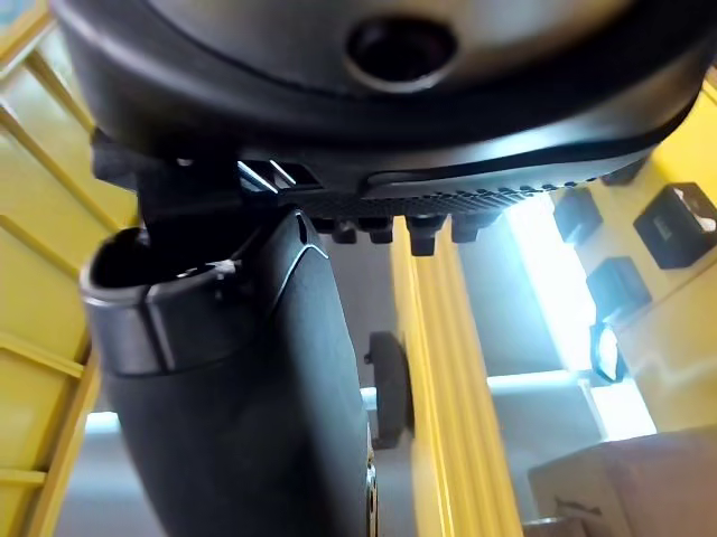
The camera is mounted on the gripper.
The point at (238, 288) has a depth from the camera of 5 cm.
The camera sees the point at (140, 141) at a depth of 6 cm.
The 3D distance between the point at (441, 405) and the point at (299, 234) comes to 21 cm.
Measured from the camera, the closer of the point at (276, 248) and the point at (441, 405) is the point at (276, 248).
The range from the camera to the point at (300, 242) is 7 cm.
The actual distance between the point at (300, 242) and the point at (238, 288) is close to 2 cm.
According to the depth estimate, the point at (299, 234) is 7 cm from the camera.
